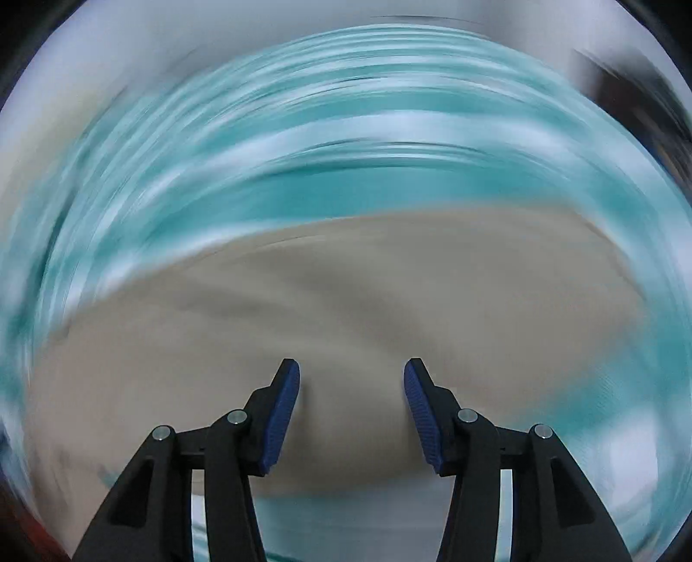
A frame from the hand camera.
Q1. Looking at this photo, what's the depth of point (319, 134), in m? Number only.
A1. 0.274

Q2. Measure the straight-line distance from the point located at (346, 302) to the point located at (346, 151). Report lengths in m. Number only.
A2. 0.170

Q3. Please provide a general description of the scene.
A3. The photo shows a beige or tan item that appears to be fabric, lying on a teal and white streaked surface. Two black gripper fingers with blue inner pads extend into view from the bottom. Much of the scene is blurred in a circular pattern, which suggests that the camera was rotating.

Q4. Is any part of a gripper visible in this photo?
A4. Yes, two gripper fingers are visible.

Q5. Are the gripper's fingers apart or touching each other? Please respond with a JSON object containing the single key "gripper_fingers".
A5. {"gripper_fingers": "apart"}

